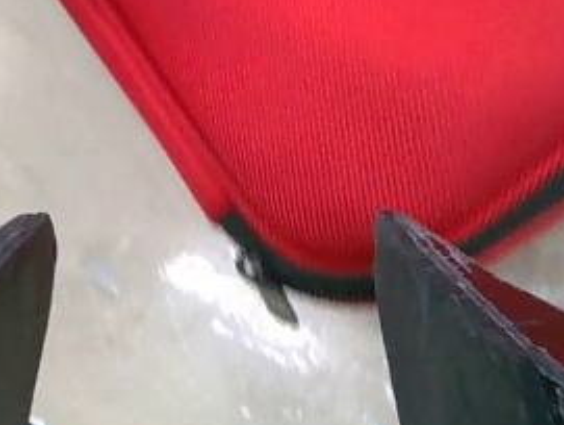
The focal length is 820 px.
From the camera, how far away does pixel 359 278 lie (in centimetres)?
20.7

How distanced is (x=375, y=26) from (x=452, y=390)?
0.120 m

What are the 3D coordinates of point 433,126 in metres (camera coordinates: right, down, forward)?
(0.036, -0.021, 0.200)

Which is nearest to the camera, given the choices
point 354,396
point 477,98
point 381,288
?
point 381,288

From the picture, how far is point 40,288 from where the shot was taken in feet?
0.456

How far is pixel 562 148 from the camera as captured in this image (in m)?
0.193

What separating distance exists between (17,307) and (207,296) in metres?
0.195

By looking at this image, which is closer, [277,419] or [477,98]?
[477,98]

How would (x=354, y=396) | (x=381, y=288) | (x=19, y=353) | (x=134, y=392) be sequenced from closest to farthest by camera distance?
(x=19, y=353) → (x=381, y=288) → (x=354, y=396) → (x=134, y=392)

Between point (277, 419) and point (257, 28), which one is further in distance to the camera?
point (277, 419)

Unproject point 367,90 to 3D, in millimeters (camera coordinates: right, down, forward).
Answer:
(21, -30, 204)

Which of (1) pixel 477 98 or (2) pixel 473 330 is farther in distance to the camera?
(1) pixel 477 98

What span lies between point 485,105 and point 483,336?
11.4cm

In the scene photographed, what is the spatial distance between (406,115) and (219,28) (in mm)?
56

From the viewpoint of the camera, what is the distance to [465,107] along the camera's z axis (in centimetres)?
19.8

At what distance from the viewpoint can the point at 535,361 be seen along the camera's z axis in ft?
0.274

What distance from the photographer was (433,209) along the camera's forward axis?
0.661 ft

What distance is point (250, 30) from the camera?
0.703 feet

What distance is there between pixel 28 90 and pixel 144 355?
127mm

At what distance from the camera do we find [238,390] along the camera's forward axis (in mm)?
311

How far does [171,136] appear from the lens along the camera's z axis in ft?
0.750

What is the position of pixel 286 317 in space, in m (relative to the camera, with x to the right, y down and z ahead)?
(0.001, 0.038, 0.307)

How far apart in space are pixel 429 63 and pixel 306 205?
0.046m
